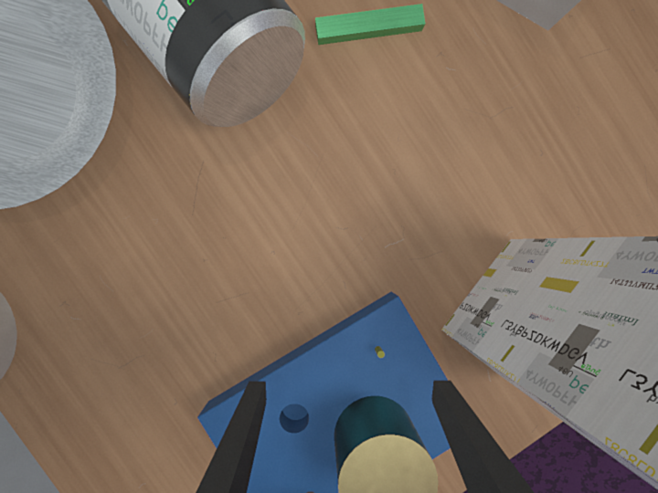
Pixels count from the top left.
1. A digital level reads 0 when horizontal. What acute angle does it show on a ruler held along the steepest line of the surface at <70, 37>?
About 26 deg.
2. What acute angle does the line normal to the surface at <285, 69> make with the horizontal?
About 0 deg.
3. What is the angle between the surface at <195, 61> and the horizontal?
About 33 deg.
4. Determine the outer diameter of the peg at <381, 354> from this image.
About 4 mm.
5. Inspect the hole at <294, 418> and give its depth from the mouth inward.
About 14 mm.
